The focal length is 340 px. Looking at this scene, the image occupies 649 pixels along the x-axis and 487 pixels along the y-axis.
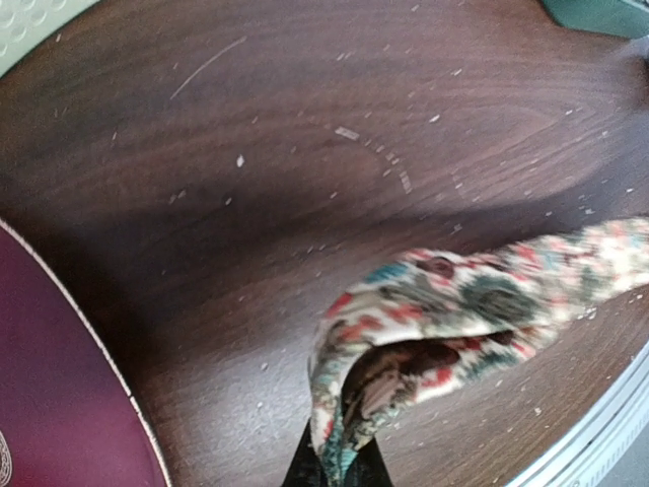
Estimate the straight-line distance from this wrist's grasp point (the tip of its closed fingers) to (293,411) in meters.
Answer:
0.085

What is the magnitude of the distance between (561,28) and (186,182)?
38.4cm

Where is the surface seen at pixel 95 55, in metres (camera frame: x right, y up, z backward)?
(-0.139, 0.115, -0.142)

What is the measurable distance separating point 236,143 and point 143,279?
0.274 feet

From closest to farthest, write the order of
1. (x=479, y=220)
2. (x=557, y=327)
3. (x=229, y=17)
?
(x=229, y=17), (x=479, y=220), (x=557, y=327)

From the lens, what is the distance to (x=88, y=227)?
14.3 cm

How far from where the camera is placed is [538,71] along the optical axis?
0.231 metres

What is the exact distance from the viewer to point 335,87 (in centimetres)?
18.0

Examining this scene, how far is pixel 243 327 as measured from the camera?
0.164 meters

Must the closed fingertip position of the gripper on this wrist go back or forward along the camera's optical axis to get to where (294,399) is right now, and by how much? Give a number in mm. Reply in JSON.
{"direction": "forward", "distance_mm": 76}

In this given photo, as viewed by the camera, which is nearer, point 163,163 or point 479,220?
point 163,163

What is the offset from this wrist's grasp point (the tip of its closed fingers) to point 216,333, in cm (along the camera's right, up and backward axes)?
(-5.9, 1.3, -6.6)

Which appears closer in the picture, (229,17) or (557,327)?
(229,17)

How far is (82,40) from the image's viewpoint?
0.455 feet

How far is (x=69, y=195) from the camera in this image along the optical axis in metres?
0.140

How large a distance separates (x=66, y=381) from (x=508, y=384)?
27.7 centimetres

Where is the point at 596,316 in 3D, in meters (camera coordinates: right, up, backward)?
(0.237, -0.057, -0.242)

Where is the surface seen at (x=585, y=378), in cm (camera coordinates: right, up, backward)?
(22.8, -11.4, -23.8)

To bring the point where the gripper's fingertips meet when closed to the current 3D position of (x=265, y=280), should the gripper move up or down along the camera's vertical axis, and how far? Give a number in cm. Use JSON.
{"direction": "up", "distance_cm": 3.9}

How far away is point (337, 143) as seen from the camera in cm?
18.0

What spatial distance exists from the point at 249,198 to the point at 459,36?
19.6 cm

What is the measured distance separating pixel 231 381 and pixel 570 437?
0.989ft

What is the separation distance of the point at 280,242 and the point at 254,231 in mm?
14

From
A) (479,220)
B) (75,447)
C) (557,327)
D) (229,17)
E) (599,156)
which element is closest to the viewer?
(75,447)

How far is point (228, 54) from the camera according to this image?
16.4cm

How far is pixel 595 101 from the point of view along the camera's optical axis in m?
0.257
